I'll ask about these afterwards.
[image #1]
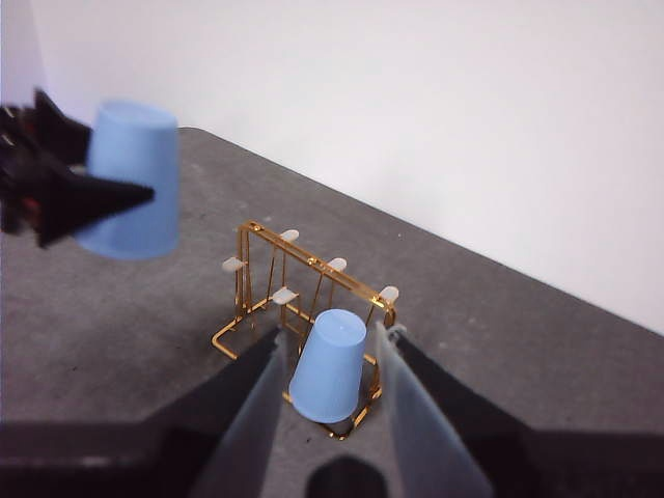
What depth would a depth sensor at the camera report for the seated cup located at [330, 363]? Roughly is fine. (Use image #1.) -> 0.48 metres.
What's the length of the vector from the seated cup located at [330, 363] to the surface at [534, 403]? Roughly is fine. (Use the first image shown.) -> 0.32 metres.
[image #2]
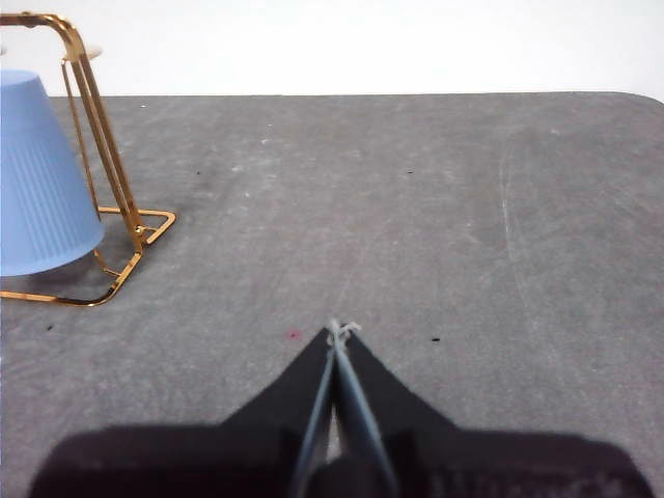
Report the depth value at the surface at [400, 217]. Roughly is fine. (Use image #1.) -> 0.96 metres.
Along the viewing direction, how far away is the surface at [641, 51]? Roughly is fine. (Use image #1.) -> 0.63 metres.
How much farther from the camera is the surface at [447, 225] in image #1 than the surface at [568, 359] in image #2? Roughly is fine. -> 0.64 metres.
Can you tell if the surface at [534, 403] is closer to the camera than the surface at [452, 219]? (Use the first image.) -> Yep.
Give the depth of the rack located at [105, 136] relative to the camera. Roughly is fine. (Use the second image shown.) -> 0.34 metres.
